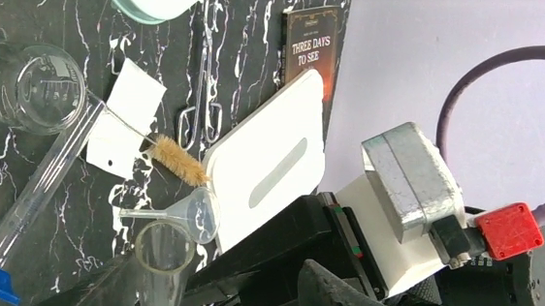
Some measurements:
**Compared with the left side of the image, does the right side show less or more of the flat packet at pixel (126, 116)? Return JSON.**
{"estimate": "less"}

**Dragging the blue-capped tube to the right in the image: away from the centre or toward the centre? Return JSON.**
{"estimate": "toward the centre"}

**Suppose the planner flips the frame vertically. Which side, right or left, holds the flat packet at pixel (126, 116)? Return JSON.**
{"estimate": "left"}

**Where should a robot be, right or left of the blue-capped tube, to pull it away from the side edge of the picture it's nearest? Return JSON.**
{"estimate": "right"}

